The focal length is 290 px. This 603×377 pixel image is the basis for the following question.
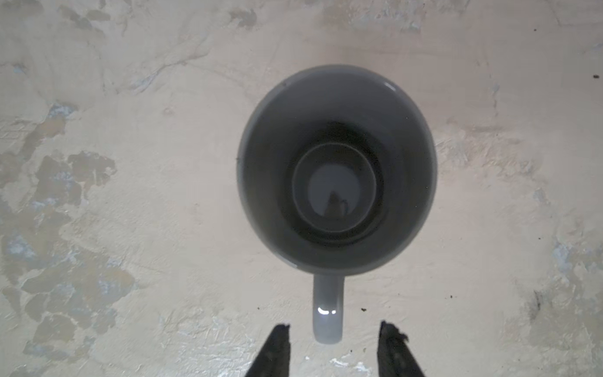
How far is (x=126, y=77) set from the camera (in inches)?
9.90

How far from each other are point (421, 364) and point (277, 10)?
284mm

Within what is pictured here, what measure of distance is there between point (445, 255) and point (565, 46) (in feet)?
0.625

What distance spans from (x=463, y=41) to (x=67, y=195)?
0.334 m

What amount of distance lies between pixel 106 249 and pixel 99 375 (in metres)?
0.085

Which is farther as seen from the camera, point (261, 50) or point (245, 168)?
point (261, 50)

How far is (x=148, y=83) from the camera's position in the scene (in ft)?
0.818

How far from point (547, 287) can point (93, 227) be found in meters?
0.352

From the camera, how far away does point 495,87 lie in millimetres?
220

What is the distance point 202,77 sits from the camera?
0.804 feet

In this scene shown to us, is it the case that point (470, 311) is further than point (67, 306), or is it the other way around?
point (67, 306)

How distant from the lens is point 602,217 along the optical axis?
0.206 metres

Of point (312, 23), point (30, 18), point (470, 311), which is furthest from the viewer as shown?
point (30, 18)

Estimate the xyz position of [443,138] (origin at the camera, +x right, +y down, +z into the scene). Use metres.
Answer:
(0.114, -0.037, 0.222)

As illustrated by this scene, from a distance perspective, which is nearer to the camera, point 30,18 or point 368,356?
point 368,356

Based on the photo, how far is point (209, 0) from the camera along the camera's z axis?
0.249 metres

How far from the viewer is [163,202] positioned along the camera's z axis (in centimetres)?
24.2

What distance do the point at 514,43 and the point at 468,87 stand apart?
5.3cm

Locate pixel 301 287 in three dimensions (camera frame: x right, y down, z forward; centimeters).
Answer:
(0.1, 7.0, 22.8)

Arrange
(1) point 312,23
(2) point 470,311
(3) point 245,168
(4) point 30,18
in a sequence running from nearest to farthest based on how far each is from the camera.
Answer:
(3) point 245,168
(2) point 470,311
(1) point 312,23
(4) point 30,18

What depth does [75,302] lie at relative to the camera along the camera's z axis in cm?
24.5

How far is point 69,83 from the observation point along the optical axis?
25.6cm

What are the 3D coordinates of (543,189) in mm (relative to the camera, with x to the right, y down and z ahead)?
(191, 1, 212)
